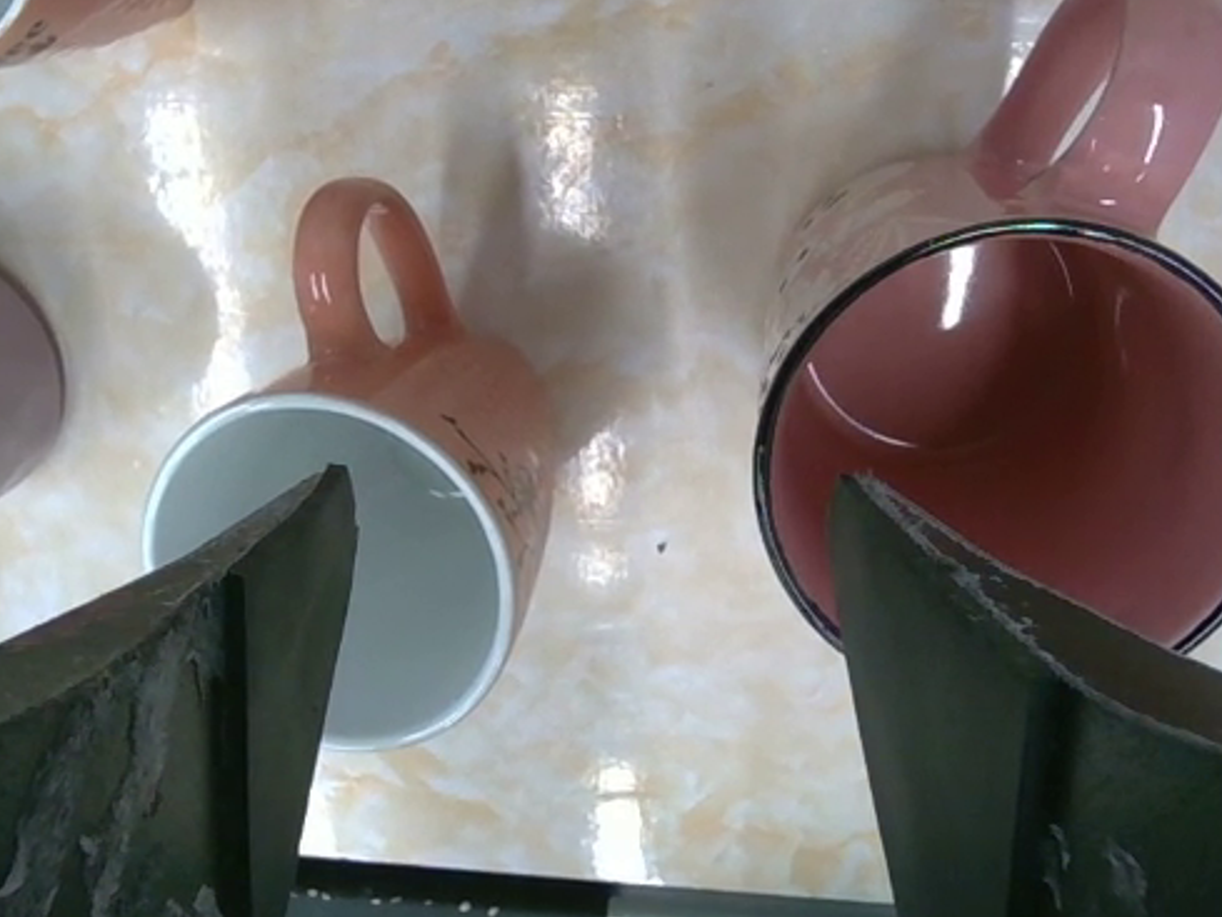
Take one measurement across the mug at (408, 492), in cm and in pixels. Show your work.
Real span ~ 6.9 cm
Opposite edges: (241, 400), (538, 565)
Span in pixels = sqrt((538 - 241)**2 + (565 - 400)**2) = 340 px
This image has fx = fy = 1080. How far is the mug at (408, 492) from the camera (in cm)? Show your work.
Distance = focal length * real span / span in pixels = 1080 * 6.9 / 340 = 21.9 cm
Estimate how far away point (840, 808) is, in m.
0.337
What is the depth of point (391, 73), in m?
0.296
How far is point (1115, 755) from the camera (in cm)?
6.7
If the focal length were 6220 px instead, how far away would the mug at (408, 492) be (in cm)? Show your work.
Distance = focal length * real span / span in pixels = 6220 * 6.9 / 340 = 126.2 cm
